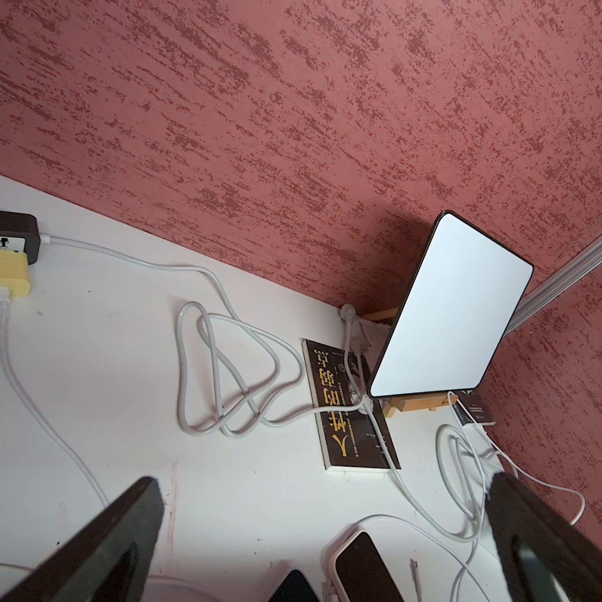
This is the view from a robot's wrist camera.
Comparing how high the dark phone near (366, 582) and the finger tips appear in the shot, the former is lower.
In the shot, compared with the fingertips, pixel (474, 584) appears lower.
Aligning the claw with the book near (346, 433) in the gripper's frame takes 3.4 centimetres right and 31.8 centimetres down.
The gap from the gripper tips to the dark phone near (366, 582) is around 39.4 centimetres.
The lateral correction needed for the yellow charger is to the left.
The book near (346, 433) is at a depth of 51.8 centimetres.
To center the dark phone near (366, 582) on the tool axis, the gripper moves 4.9 centimetres right and 36.2 centimetres down.
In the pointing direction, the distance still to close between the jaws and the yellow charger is 27.1 centimetres.
